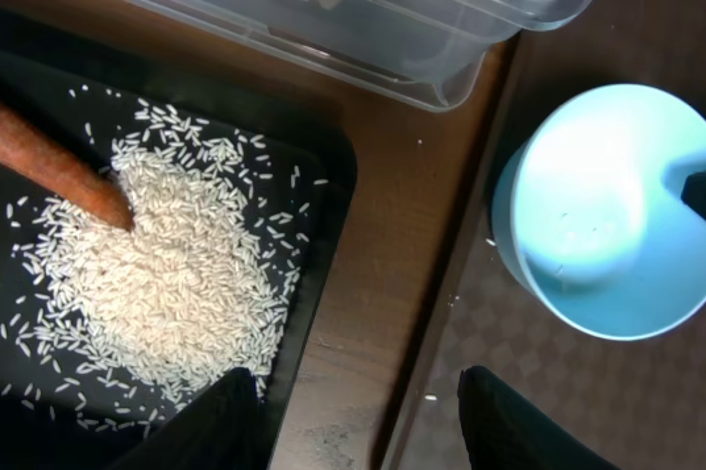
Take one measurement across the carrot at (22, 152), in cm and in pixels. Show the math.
True span ≈ 2.1 cm
Edge pixels: (11, 169), (39, 130)
Apparent span = sqrt((39 - 11)^2 + (169 - 130)^2) = 48 px
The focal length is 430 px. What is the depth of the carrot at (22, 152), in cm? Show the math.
Depth = focal length * true span / apparent span = 430 * 2.1 / 48 = 18.8 cm
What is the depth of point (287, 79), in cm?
22.3
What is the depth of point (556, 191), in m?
0.238
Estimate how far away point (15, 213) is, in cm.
20.4
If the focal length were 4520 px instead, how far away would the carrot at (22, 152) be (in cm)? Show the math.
Depth = focal length * true span / apparent span = 4520 * 2.1 / 48 = 197.8 cm
